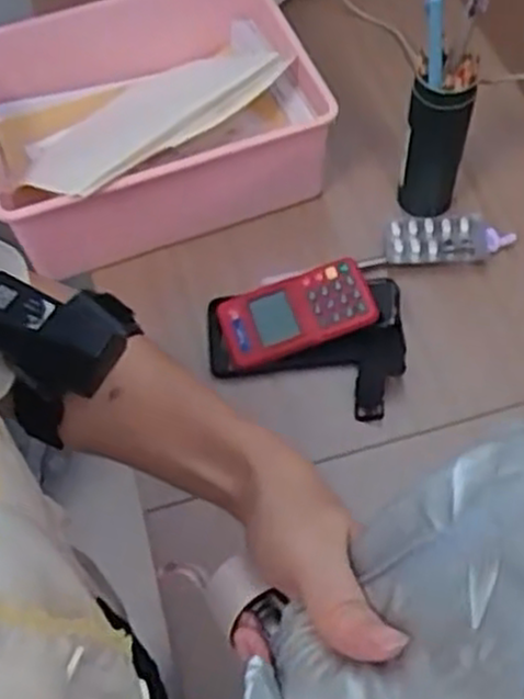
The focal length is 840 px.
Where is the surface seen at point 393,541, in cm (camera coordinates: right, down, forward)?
(4.9, 7.2, 31.7)

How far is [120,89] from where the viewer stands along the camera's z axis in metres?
0.86

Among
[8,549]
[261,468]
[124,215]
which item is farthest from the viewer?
[124,215]

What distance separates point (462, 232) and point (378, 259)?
81mm

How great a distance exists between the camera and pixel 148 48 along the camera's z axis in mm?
869

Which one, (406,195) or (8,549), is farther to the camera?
(406,195)

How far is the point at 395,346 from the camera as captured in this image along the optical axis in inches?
27.95

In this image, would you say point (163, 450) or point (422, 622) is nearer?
point (422, 622)

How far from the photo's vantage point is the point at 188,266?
31.20 inches

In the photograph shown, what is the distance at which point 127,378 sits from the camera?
0.41 meters

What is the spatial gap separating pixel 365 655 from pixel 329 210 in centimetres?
55.2

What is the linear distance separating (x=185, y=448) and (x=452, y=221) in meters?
0.46

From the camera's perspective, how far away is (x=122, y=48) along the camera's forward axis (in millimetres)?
867

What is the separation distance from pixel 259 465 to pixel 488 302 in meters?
0.43

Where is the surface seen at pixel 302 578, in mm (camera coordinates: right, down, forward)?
(16, 89, 329)

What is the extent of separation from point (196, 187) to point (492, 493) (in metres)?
0.51

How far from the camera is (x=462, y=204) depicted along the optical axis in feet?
2.58

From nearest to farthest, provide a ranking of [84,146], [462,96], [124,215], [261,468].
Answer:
[261,468], [462,96], [124,215], [84,146]

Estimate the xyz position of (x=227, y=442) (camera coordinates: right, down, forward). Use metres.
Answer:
(-0.016, 0.042, 0.384)

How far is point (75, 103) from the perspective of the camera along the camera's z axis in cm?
86.2

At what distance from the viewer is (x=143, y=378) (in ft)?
1.35

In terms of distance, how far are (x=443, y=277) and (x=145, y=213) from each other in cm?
27.3

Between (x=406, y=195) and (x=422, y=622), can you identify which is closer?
(x=422, y=622)
